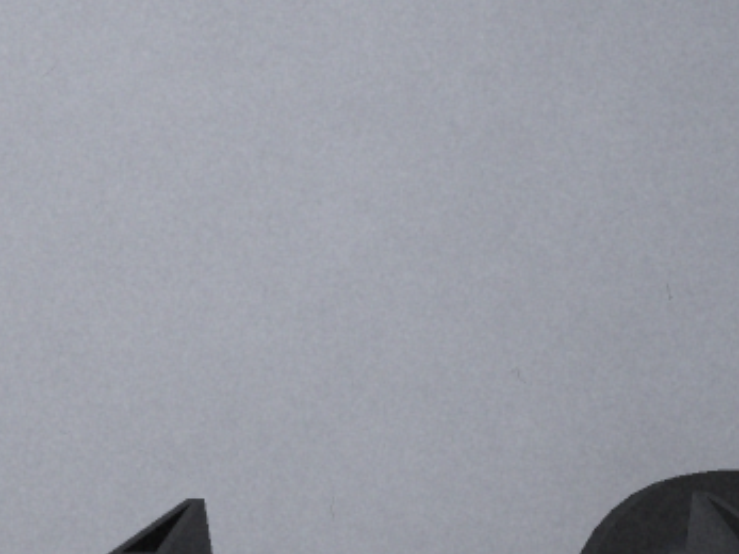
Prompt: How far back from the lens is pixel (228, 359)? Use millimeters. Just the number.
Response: 281

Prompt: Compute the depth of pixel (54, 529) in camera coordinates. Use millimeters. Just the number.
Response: 267

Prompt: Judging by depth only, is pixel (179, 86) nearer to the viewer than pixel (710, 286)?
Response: No

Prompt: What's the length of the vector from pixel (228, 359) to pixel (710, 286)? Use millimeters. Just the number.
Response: 189

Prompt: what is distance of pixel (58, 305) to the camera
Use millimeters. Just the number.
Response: 294

